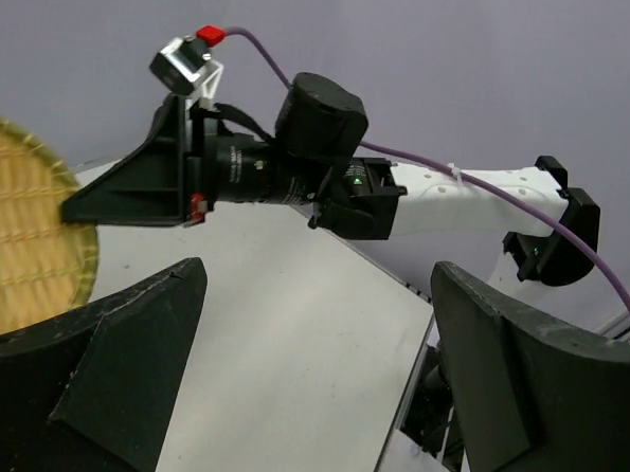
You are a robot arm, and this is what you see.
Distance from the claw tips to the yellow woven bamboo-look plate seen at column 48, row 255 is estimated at 8.6 inches.
